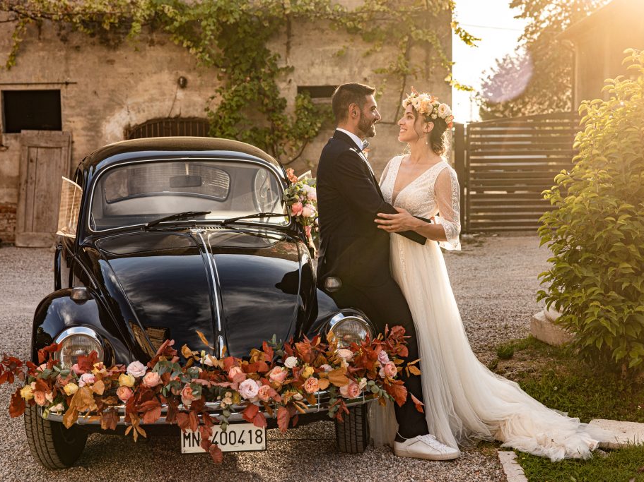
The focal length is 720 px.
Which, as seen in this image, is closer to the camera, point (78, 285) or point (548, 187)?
point (78, 285)

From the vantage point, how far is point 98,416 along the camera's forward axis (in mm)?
3361

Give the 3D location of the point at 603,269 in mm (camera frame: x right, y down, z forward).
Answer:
(1888, 190, 4865)

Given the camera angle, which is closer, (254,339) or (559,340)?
(254,339)

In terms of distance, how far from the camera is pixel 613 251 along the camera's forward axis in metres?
4.88

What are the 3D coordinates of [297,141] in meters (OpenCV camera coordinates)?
(-0.45, -1.82, 13.13)

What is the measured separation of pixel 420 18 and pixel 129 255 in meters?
10.1

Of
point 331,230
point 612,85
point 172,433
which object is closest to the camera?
point 172,433

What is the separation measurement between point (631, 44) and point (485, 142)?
5.30 m

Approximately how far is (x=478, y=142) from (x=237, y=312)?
11.5 metres

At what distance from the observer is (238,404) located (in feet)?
11.2

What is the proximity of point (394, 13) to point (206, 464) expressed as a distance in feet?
34.6

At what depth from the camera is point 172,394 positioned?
336 centimetres

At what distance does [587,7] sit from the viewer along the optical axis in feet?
87.2

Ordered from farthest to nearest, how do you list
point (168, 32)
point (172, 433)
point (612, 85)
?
point (168, 32) → point (612, 85) → point (172, 433)

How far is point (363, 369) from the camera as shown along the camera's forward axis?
3.72m

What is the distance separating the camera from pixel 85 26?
13029 millimetres

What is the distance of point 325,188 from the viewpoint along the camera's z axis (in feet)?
14.4

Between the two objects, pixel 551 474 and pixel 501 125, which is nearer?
pixel 551 474

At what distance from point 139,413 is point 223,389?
397mm

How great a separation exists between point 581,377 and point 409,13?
930 cm

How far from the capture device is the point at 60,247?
18.6ft

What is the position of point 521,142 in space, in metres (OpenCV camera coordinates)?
(4.06, -2.00, 14.73)
